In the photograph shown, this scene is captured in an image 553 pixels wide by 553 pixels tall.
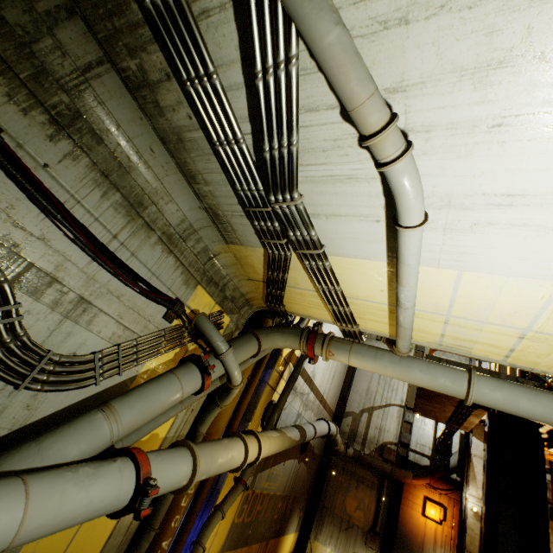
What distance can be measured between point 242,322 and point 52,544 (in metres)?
4.27

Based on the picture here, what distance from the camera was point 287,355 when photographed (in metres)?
8.90

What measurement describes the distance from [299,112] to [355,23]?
0.75m

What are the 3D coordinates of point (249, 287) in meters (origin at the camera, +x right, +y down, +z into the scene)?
(-0.58, 0.23, 5.94)

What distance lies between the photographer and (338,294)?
175 inches

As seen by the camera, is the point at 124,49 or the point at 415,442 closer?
the point at 124,49

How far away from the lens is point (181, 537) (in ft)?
19.1

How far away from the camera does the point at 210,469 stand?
412 centimetres

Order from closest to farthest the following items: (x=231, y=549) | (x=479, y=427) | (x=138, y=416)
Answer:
(x=138, y=416), (x=231, y=549), (x=479, y=427)

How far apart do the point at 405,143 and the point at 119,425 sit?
4.18m

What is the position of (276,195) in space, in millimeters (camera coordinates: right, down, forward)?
(5, -950, 3250)

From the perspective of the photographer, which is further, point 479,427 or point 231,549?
point 479,427

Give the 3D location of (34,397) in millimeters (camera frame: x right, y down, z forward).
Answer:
(-2721, 1368, 3115)

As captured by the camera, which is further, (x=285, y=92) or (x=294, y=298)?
(x=294, y=298)

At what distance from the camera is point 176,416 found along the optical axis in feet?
16.6

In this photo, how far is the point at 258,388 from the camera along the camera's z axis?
796 centimetres

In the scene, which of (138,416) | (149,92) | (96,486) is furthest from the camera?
(138,416)

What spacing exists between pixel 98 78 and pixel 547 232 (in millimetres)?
4750

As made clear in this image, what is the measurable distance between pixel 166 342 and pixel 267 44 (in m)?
4.12

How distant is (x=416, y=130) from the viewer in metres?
2.24

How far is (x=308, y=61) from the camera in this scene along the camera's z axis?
7.09 ft

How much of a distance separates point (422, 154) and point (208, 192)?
2744 millimetres

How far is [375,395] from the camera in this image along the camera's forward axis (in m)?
15.6
